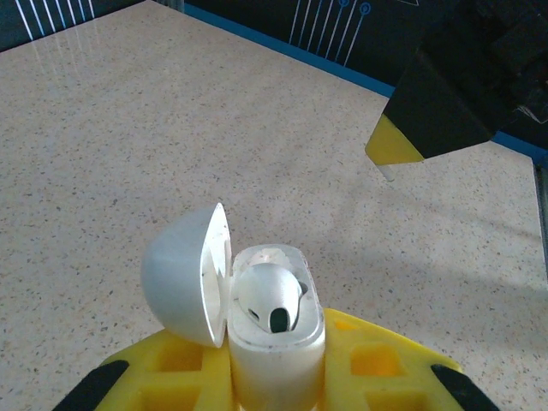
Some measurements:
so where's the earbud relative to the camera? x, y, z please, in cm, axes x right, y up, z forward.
(-0.1, -1.7, 6.6)

